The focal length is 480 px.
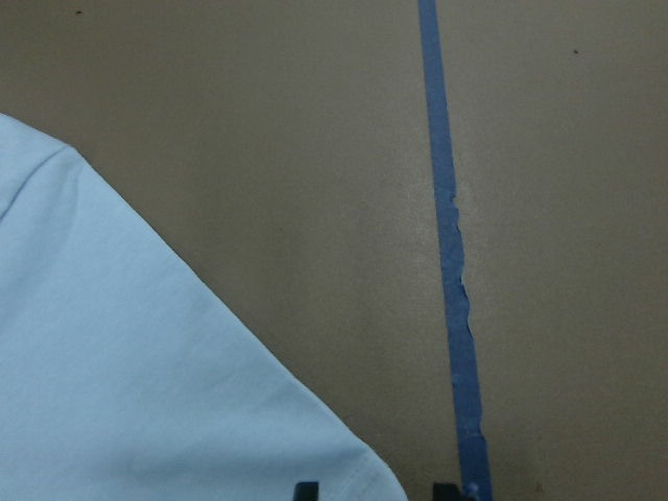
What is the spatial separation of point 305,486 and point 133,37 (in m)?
0.27

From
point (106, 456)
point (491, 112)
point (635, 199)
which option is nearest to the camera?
point (106, 456)

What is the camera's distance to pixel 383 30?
275mm

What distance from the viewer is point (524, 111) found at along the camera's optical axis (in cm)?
24.2

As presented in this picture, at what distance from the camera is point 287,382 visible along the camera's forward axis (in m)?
0.19

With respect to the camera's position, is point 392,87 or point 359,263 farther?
point 392,87

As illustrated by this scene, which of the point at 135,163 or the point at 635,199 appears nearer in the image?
the point at 635,199

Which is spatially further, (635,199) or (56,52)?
(56,52)

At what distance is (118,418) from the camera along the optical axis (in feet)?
0.61

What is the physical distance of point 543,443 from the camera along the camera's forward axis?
17.2cm

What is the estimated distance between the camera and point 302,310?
0.20m

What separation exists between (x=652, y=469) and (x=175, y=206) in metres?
0.22

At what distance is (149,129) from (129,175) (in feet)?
0.10

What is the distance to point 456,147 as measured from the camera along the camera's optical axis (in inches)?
9.23

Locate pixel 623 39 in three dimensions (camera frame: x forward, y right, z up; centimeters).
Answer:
(26.0, 15.6, 11.4)

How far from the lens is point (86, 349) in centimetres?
20.1

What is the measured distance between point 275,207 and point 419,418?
112 mm

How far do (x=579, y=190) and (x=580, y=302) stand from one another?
5.5cm

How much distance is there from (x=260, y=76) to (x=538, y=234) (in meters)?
0.17

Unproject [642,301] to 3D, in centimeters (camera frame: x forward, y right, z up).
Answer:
(19.3, 12.3, -2.1)

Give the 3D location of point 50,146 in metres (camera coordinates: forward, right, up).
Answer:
(0.246, -0.145, 0.052)

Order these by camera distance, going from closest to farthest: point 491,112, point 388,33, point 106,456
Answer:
point 106,456, point 491,112, point 388,33

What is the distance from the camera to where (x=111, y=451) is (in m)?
0.18
